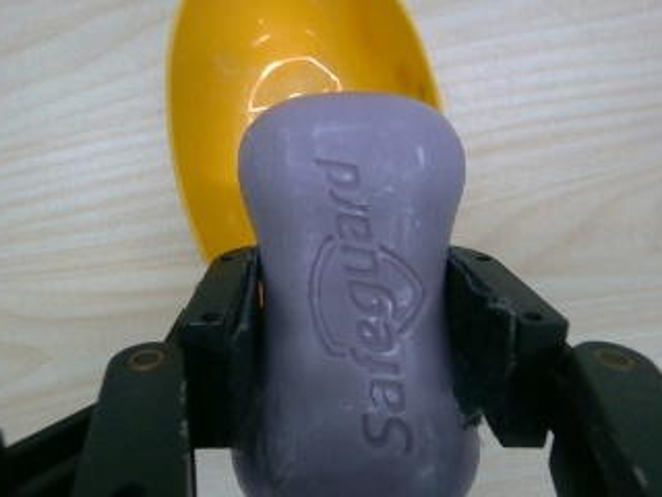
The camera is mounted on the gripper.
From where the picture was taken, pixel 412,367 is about 83 millimeters away.
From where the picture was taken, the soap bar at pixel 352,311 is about 84 millimeters away.
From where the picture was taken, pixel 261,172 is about 88 millimeters away.
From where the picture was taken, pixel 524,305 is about 76 millimeters away.
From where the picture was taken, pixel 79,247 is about 180 millimeters away.
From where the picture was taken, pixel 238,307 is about 80 millimeters away.
